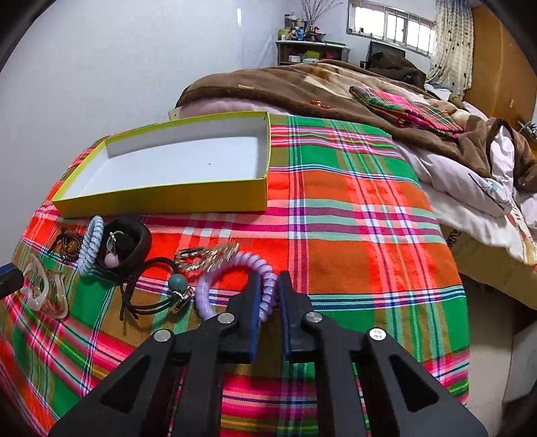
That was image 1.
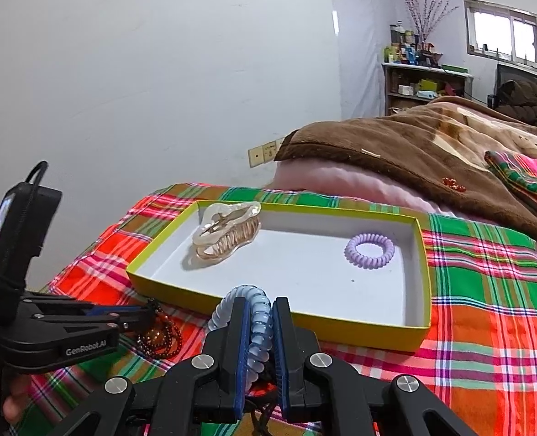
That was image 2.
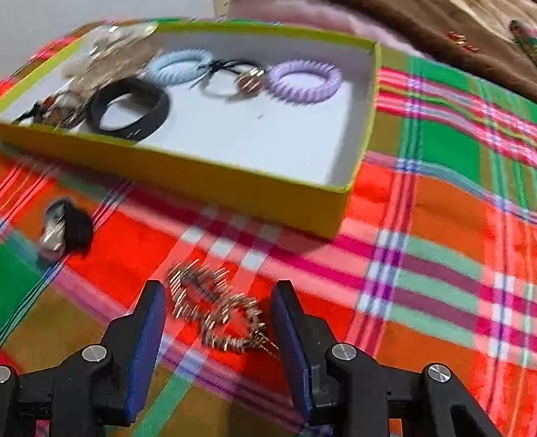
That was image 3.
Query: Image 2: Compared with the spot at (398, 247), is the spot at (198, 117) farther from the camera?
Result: yes
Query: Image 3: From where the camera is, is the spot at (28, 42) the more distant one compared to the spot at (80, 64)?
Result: yes
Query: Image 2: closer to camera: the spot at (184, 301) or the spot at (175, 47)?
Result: the spot at (184, 301)
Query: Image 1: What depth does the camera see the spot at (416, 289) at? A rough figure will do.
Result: 115 mm
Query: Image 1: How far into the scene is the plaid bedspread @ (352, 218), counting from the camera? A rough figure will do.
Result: 160 mm
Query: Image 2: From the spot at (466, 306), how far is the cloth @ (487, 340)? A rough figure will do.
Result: 42 mm
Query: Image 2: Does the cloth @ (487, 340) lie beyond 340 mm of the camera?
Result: no
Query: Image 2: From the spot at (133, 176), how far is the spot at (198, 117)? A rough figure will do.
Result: 343 mm
